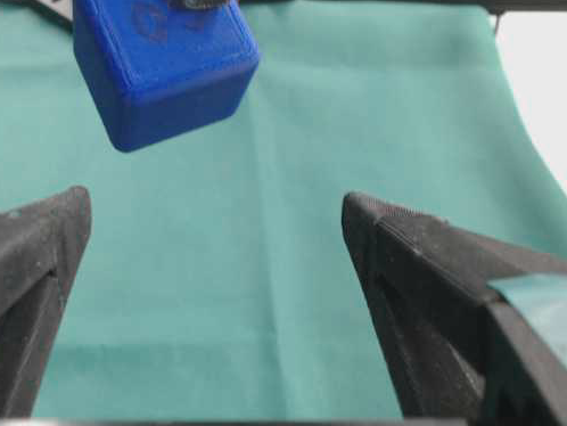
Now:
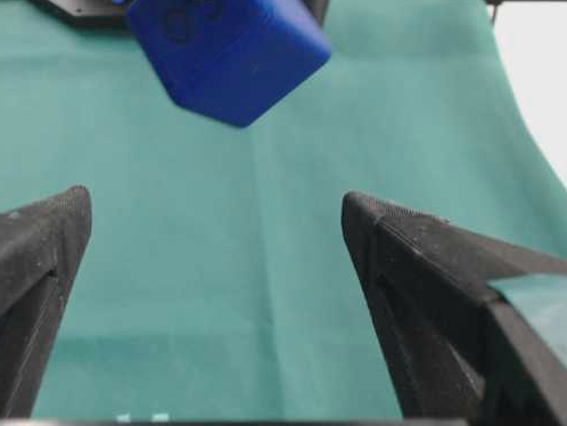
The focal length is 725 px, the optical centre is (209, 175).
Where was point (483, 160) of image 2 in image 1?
[485, 169]
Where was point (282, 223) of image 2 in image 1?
[285, 232]
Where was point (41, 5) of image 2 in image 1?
[46, 14]
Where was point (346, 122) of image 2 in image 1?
[349, 131]
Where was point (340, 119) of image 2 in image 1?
[343, 128]
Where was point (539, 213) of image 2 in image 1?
[541, 222]
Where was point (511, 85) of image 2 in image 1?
[513, 95]
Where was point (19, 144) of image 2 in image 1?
[24, 152]
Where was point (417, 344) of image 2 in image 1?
on the gripper
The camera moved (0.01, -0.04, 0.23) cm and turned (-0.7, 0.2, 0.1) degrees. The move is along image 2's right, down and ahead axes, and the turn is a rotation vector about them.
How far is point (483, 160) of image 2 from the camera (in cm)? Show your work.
Match in image 1: (485, 169)
Lens distortion: small
Corrected for the turn = (485, 169) rotated by (0.7, -0.2, -0.1) degrees = (482, 160)
Parallax in x = 482 − 483 = -1 px, too small to triangulate
Depth ≈ 56.1 cm
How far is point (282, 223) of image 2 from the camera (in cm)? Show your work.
Match in image 1: (285, 232)
Lens distortion: small
Corrected for the turn = (285, 232) rotated by (0.7, -0.2, -0.1) degrees = (282, 223)
Parallax in x = 282 − 282 = 0 px, too small to triangulate
Depth ≈ 51.5 cm
